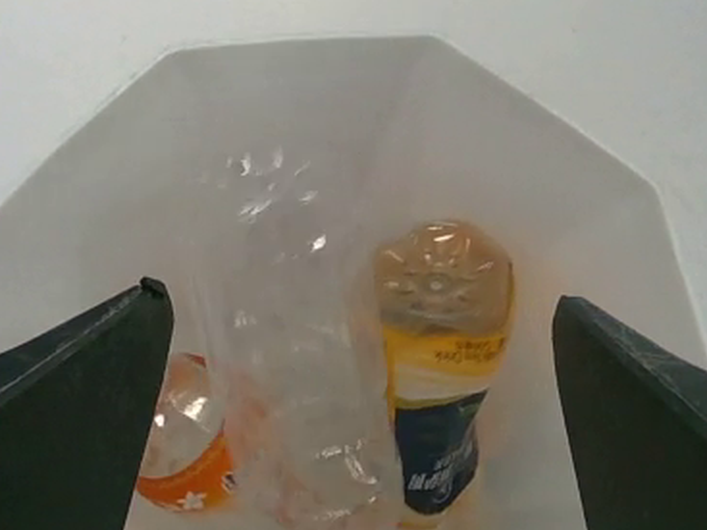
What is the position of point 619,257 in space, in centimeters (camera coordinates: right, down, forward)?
(8.6, -0.3, 24.3)

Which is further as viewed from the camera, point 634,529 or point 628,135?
point 628,135

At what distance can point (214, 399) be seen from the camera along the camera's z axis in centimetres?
31.2

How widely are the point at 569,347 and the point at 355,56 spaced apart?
0.481 ft

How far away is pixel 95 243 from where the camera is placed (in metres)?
0.257

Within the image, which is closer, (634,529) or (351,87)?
(634,529)

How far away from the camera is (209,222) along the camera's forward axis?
30.5 cm

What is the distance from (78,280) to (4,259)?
0.123ft

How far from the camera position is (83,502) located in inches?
4.46

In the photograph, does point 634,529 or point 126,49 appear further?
point 126,49

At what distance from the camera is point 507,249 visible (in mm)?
292

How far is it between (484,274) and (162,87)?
0.458 ft

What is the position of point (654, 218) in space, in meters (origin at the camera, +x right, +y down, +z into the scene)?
(0.091, -0.014, 0.225)

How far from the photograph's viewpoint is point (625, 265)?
24.0 centimetres

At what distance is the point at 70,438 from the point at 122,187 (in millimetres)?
158

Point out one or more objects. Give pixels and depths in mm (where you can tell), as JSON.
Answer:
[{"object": "bin", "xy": [60, 176], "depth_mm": 227}, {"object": "dark blue label", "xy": [438, 457]}]

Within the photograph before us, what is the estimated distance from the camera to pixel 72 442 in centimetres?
10.8

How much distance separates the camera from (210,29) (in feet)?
1.864
